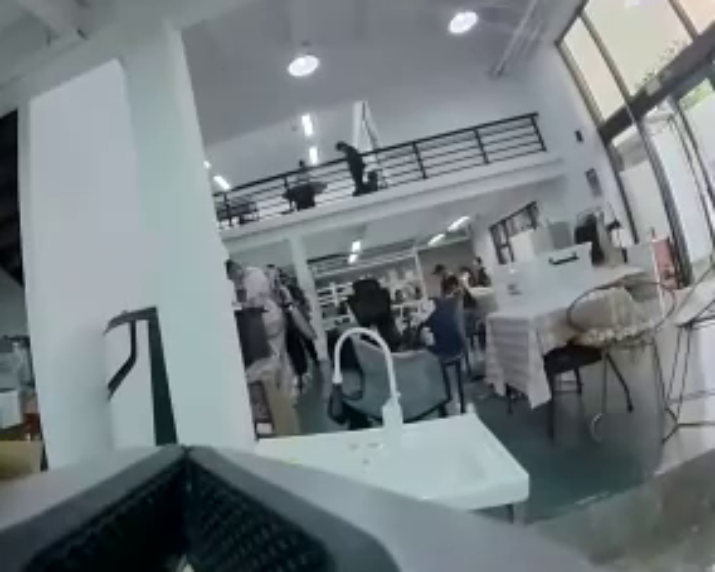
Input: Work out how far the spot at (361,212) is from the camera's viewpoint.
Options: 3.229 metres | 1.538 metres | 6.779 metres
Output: 6.779 metres
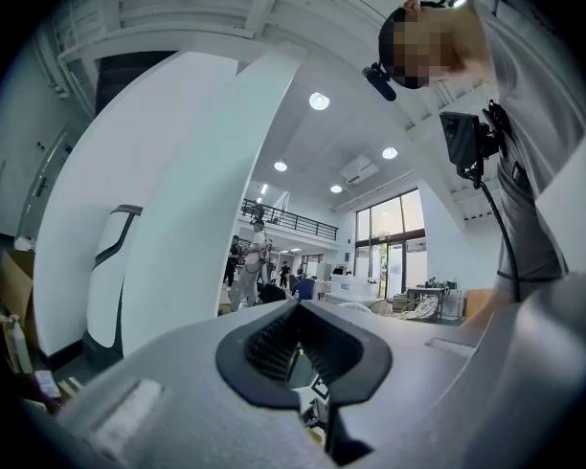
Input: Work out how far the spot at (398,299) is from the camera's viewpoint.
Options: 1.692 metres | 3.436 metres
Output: 3.436 metres
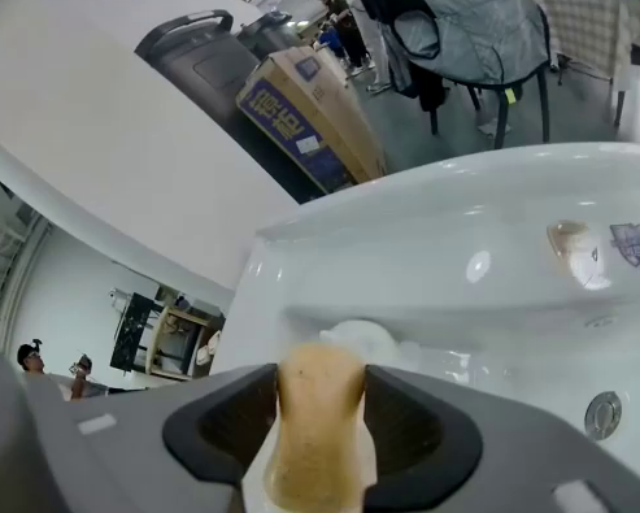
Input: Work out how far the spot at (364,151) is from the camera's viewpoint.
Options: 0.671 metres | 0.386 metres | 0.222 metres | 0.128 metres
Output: 0.671 metres
